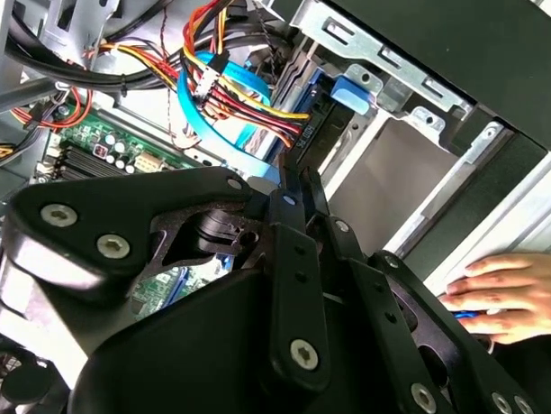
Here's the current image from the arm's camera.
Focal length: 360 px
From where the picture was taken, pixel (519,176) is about 0.157 m away.
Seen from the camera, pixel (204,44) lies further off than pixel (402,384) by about 0.160 m.
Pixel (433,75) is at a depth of 0.142 m.
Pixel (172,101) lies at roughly 0.302 m from the camera.
